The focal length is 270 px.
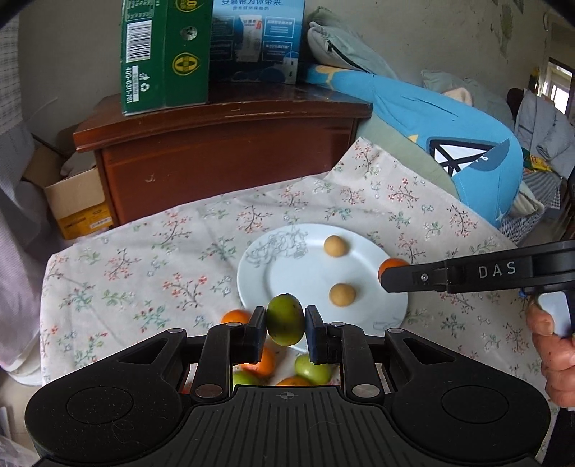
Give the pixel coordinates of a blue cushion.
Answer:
(449,129)

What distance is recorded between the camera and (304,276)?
1.065 feet

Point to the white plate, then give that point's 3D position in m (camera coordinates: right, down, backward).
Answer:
[288,280], at (0.000, 0.039, -0.316)

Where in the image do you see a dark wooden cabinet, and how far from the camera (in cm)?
(223, 155), 37.8 cm

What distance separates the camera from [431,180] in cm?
38.2

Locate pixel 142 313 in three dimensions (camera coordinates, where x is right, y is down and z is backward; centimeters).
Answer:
(-16.3, 7.3, -26.1)

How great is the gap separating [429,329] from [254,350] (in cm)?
25.7

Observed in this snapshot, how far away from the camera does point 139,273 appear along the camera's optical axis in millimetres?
301

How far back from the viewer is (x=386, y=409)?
0.170 ft

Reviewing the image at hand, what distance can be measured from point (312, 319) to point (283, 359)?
0.457 ft

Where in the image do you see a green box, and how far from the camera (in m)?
(165, 54), 0.233 m

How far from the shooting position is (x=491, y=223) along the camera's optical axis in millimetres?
316

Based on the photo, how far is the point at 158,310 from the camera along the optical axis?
267 millimetres

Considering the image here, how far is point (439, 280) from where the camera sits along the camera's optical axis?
13.6 centimetres

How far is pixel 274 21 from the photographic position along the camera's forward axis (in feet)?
1.400

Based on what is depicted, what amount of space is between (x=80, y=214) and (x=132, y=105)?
29.2 cm

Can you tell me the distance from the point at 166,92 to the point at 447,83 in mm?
1112

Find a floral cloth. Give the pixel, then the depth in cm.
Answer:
(144,259), 32.0 cm

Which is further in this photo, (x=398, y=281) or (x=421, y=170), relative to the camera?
(x=421, y=170)

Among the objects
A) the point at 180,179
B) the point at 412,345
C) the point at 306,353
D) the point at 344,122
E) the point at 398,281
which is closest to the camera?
the point at 412,345

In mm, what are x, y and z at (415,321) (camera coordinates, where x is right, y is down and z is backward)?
(152, 88, -288)

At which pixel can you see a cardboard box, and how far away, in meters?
(76, 201), 0.382 meters

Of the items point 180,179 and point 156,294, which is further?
point 180,179
